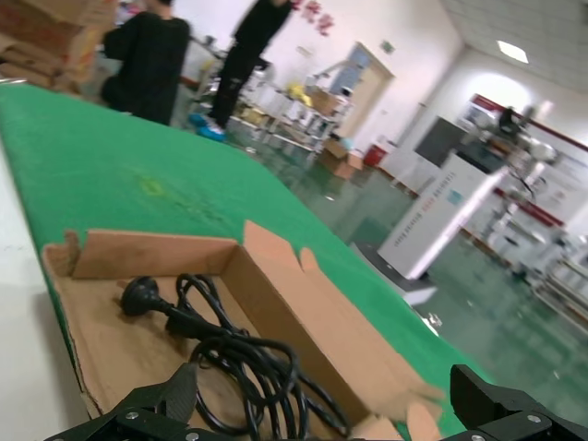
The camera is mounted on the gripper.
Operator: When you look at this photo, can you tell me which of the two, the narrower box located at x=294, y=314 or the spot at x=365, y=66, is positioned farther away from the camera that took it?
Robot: spot at x=365, y=66
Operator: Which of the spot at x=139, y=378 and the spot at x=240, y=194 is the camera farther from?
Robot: spot at x=240, y=194
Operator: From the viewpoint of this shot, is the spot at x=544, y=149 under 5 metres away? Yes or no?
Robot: yes
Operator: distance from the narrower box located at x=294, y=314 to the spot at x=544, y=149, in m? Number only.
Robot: 2.40
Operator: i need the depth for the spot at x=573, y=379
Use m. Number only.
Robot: 3.20
